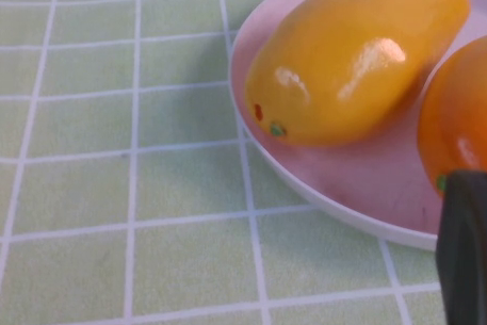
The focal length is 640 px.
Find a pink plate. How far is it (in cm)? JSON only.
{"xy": [371, 183], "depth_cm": 26.6}
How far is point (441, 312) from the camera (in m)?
0.227
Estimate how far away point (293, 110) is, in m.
0.247
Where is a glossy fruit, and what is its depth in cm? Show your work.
Location: (338, 69)
Edges: (306, 1), (405, 101)
Apparent span = sqrt((405 - 306)**2 + (101 - 1)**2) = 141 px
Actual span ~ 5.9 cm
Distance from the camera = focal length * actual span / apparent span = 640 * 5.9 / 141 = 26.8 cm
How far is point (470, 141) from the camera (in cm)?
21.8
